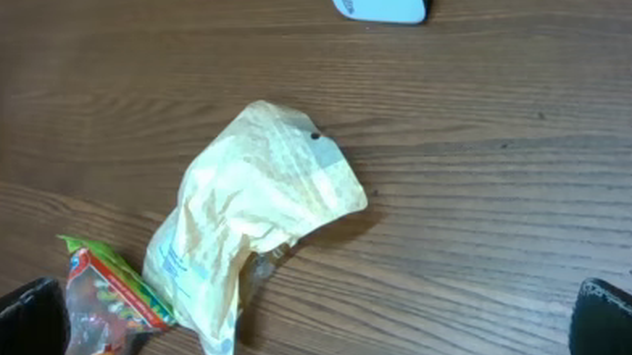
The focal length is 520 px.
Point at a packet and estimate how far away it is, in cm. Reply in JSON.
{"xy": [268, 183], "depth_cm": 39.7}
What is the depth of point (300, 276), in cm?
42.1
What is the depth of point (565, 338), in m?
0.33
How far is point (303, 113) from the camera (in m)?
0.45
